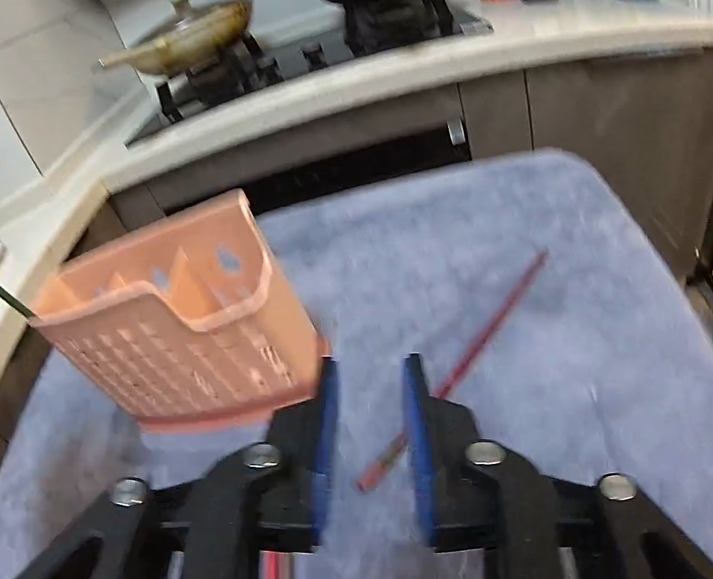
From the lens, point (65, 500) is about 0.308 m away.
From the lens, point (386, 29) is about 0.789 m away.
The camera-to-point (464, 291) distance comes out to 0.343 m.
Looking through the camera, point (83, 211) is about 0.665 m away.
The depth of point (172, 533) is 0.068 m.
